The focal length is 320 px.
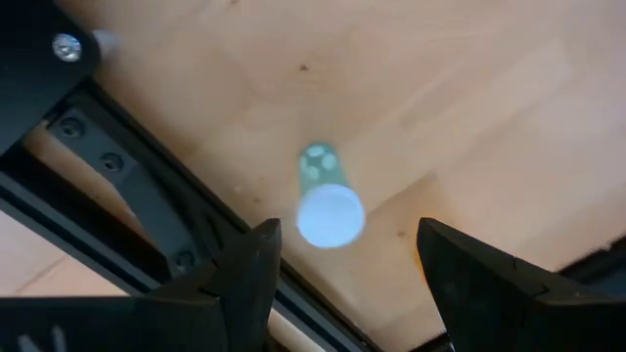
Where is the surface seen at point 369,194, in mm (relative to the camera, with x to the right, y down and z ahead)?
(32, 9, 190)

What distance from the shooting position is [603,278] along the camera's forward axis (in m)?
0.232

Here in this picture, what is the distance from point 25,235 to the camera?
16.5 cm

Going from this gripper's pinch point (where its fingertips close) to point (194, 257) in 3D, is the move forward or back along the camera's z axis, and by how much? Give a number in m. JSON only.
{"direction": "forward", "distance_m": 0.034}

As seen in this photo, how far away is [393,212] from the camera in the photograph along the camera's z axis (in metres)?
0.200

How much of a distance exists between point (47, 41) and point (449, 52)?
0.546 ft

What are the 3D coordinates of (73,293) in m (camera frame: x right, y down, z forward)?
(-0.149, 0.070, 0.193)

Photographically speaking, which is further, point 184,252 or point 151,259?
point 151,259

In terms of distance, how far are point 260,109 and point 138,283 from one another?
0.115 metres

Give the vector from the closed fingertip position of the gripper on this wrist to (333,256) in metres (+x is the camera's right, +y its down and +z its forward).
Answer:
(0.002, 0.032, 0.100)

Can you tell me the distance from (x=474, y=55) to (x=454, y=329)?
0.133 meters

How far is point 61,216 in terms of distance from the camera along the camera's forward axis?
14.5 cm

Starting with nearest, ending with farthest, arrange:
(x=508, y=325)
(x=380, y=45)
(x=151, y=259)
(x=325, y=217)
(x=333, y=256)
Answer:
(x=508, y=325) → (x=325, y=217) → (x=380, y=45) → (x=151, y=259) → (x=333, y=256)

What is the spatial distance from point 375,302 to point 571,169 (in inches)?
6.32

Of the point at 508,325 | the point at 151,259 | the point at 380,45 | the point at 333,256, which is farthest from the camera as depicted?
the point at 333,256

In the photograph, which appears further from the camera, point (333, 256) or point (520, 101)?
point (333, 256)

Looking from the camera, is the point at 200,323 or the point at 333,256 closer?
the point at 200,323

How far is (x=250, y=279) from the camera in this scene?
0.088 metres

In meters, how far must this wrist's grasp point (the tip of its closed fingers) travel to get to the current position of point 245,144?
0.080

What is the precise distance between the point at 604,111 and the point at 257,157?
203mm

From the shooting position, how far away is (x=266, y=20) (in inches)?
5.38

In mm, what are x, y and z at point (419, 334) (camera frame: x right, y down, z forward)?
(88, 132, 267)

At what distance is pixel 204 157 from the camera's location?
0.536 feet

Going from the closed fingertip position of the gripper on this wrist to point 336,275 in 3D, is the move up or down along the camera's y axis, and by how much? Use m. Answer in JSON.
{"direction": "down", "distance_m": 0.047}

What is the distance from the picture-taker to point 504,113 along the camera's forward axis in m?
0.176

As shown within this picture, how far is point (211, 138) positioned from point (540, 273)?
14.2cm

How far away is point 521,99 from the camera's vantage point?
0.173 m
